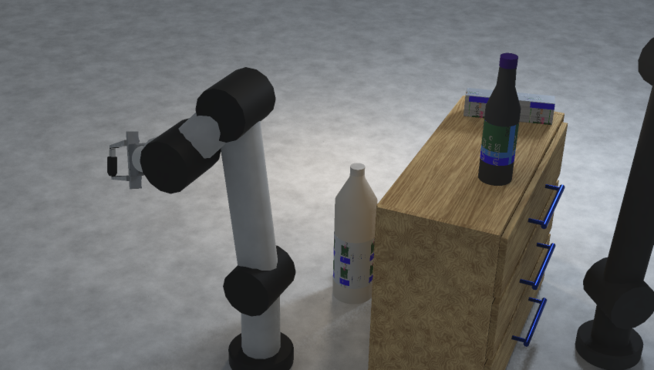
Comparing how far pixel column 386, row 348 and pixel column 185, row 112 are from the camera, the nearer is pixel column 386, row 348.
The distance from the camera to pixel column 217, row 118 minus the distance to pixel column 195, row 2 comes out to -216 centimetres.
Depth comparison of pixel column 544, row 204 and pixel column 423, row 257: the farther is pixel column 544, row 204.
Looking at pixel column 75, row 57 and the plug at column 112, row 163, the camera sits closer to the plug at column 112, row 163.
